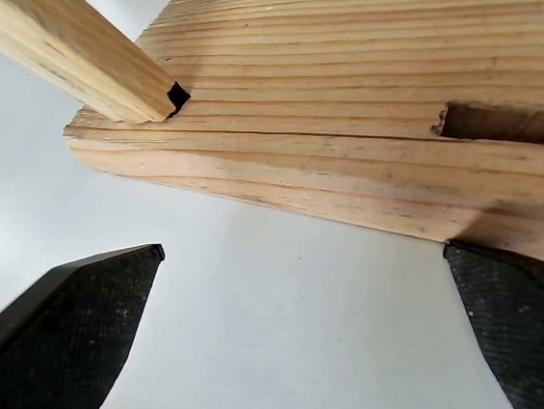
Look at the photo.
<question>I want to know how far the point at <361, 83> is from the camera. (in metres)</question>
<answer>0.095</answer>
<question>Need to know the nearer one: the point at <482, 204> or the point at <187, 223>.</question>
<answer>point at <482, 204></answer>
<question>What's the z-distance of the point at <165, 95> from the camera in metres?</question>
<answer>0.140</answer>
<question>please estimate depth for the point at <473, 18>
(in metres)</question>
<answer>0.105</answer>
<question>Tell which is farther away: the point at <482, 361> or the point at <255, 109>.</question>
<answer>point at <255, 109></answer>
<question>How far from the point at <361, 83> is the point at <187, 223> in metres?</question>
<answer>0.090</answer>
